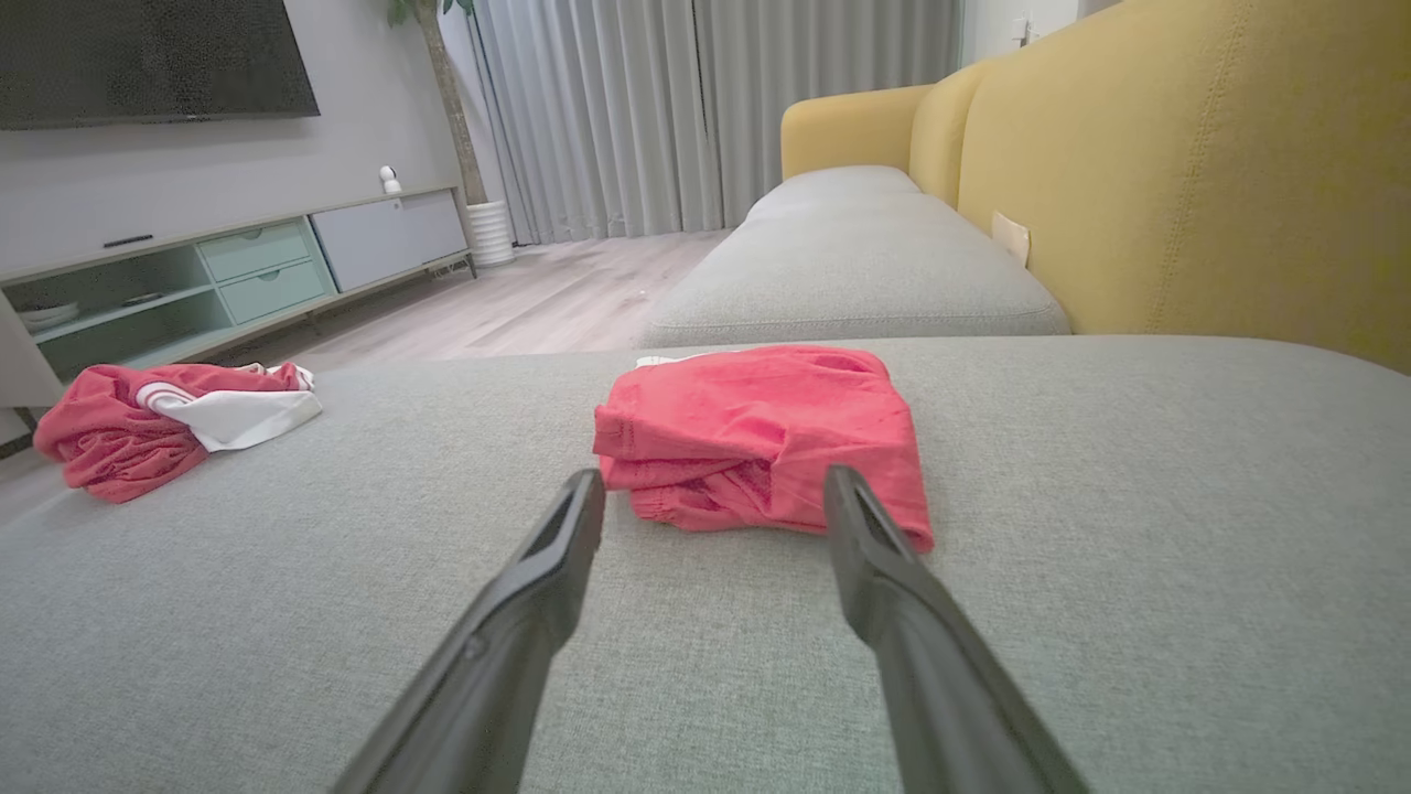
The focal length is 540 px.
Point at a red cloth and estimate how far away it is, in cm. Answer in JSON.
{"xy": [728, 426], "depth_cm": 25.6}
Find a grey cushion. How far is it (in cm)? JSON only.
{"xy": [1169, 475], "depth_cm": 25.8}
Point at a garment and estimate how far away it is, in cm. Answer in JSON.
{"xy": [135, 426], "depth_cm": 37.6}
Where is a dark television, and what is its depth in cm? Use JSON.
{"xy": [203, 67], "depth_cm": 193.7}
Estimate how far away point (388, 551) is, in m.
0.280
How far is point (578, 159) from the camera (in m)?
3.799
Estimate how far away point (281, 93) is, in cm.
224.6
